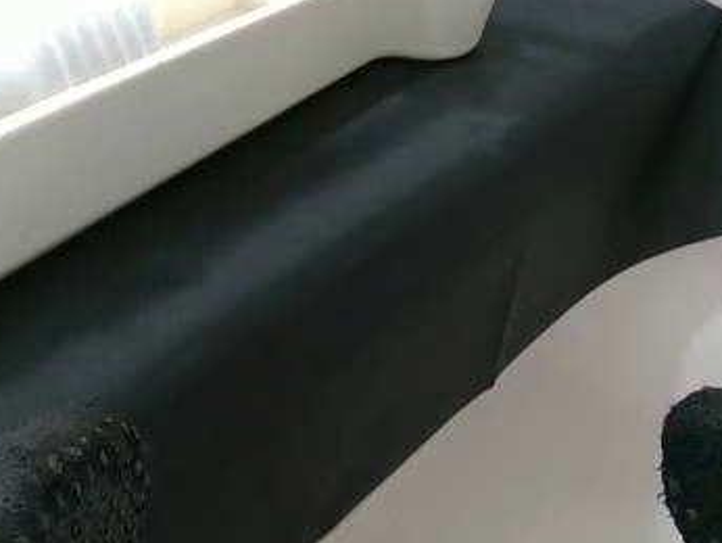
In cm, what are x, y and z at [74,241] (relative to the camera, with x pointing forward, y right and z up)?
(21.0, -7.1, 0.7)

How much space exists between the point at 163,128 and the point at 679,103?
25.0cm

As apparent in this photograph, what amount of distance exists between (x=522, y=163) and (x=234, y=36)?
4.30 inches

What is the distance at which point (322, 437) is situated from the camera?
24.1 cm

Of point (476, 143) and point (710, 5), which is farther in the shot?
point (710, 5)

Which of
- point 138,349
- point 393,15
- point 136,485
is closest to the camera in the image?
point 136,485

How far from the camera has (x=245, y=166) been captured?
0.800ft

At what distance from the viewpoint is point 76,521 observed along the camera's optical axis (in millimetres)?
75

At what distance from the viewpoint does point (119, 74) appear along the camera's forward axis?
8.00 inches

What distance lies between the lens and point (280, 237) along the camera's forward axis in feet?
0.736

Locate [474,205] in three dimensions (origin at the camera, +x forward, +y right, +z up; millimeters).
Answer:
(274, 36, 20)

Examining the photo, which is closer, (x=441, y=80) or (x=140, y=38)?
(x=140, y=38)

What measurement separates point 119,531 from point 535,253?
24.6 centimetres

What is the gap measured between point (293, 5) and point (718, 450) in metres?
0.193

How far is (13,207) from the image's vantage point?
18.9cm

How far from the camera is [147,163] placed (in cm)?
22.2

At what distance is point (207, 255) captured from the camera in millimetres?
213

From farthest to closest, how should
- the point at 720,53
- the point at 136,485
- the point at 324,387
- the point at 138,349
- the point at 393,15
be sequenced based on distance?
the point at 720,53, the point at 393,15, the point at 324,387, the point at 138,349, the point at 136,485

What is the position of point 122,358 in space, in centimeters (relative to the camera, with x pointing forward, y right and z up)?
(18.7, -5.3, -1.9)

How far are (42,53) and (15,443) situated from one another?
0.132 metres

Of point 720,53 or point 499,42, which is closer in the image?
point 499,42

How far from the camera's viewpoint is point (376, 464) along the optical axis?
27.1cm

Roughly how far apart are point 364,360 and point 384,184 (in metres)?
0.051
